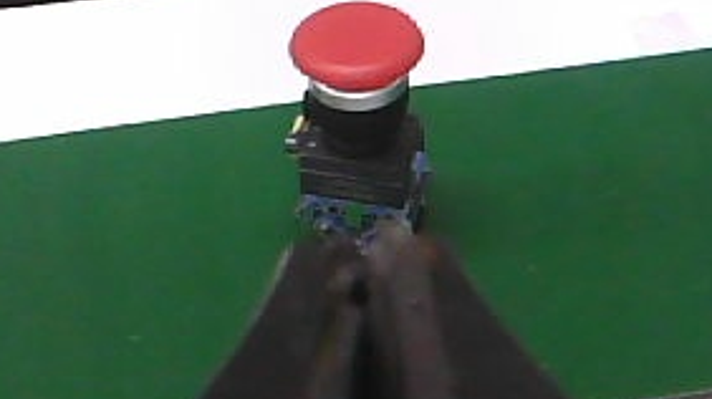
the red button aperture needed (centimeters): 3.8
distance from camera to the red button (centimeters): 35.5
